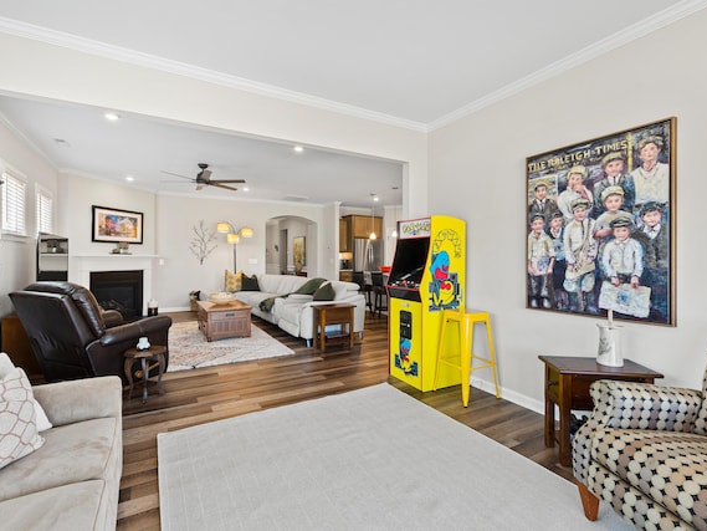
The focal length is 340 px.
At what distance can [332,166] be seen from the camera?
5383 mm

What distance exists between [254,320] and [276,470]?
510cm

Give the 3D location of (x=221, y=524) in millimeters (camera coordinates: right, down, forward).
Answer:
(-625, 1229, 1639)

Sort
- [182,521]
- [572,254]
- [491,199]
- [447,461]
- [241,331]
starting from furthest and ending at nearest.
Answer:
[241,331], [491,199], [572,254], [447,461], [182,521]

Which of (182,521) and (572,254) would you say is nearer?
(182,521)

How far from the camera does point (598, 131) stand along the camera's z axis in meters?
2.48

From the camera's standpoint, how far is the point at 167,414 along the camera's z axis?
2818 millimetres

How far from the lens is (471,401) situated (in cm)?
310

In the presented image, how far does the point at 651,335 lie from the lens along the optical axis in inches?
87.2

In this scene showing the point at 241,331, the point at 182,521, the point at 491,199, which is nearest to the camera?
the point at 182,521

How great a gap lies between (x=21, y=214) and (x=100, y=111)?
2628 mm

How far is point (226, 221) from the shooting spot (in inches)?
321

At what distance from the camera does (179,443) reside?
236 cm

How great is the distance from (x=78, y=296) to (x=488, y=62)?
3746 millimetres

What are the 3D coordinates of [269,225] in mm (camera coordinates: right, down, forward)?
(-2973, -1401, 12147)

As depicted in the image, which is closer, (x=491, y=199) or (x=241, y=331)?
(x=491, y=199)

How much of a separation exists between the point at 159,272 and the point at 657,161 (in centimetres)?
827

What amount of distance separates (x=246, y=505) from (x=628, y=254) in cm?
277

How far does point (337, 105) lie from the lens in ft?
11.1

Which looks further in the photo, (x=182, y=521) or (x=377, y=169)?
(x=377, y=169)

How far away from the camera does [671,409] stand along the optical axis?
5.41 feet

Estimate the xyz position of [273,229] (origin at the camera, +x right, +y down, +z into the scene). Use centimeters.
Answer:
(-280, -127, 1215)

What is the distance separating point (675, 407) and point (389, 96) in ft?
9.94
